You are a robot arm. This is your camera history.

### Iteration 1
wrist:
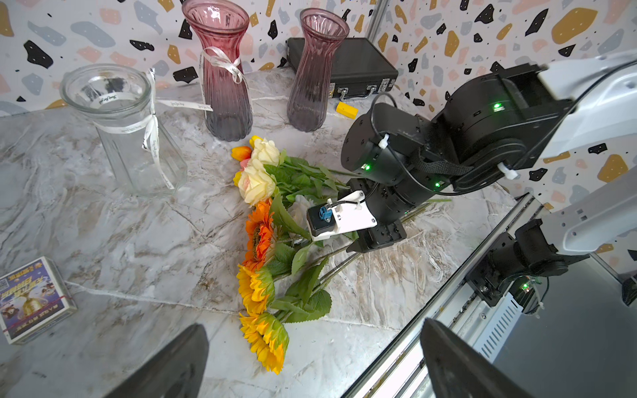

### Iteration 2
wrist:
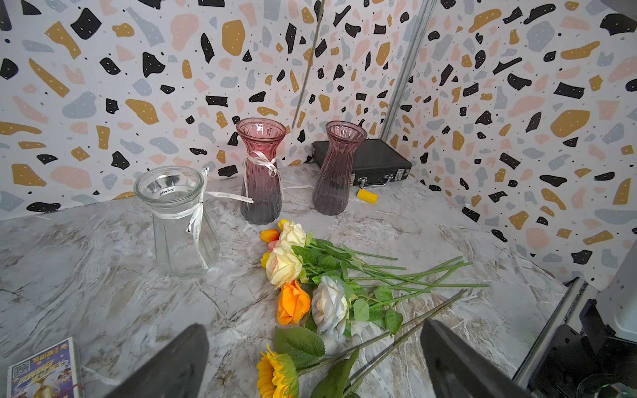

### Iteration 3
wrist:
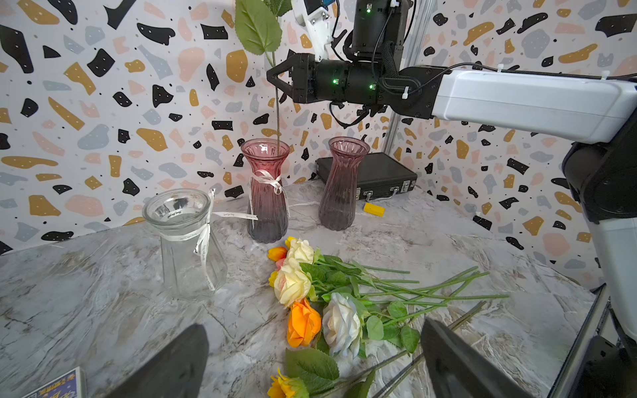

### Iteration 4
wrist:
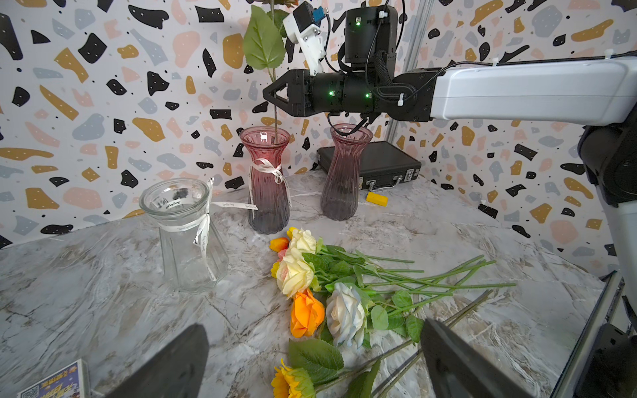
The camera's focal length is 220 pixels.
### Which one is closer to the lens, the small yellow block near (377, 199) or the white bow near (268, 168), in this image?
white bow

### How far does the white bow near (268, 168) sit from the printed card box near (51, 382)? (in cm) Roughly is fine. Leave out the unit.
41

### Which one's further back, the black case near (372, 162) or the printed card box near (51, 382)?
black case

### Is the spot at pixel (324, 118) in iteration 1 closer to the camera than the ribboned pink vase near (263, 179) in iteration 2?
No

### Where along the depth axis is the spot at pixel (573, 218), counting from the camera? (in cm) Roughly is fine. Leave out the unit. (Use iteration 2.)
58

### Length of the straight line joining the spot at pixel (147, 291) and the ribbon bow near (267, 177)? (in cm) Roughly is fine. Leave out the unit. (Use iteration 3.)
30

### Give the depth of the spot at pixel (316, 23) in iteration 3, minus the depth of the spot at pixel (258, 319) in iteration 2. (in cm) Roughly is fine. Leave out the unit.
-6

